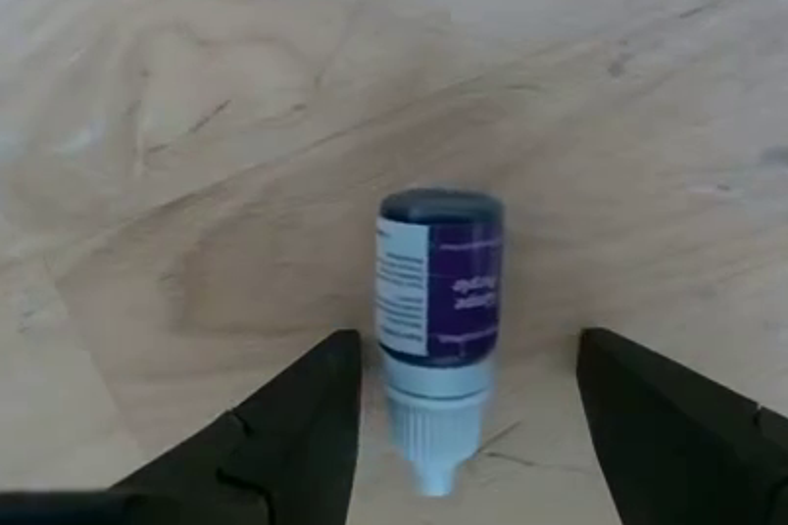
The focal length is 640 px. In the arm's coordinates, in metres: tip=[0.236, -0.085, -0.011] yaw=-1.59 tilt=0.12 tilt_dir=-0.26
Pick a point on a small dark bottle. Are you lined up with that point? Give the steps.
Small dark bottle: at (436, 322)
Going straight down, the gripper lands at: (467, 350)
Gap right in the image ≈ -0.006 m
Gap up in the image ≈ 0.009 m
Image right, in the arm's axes = (cos(yaw), sin(yaw)) = (cos(-1.59), sin(-1.59)) = (-0.019, -1.000)
Image up, in the arm's axes = (-sin(yaw), cos(yaw)) = (1.000, -0.019)
Move = gap right · image right + gap up · image up = -0.006 · (-0.019, -1.000) + 0.009 · (1.000, -0.019) = (0.009, 0.006) m
Target = tip + move = (0.236, -0.085) + (0.009, 0.006) = (0.245, -0.079) m
Distance to move = √(0.009² + 0.006²) = 0.011 m
Lined up (within 0.02 m)? 0.011 < 0.02, so yes
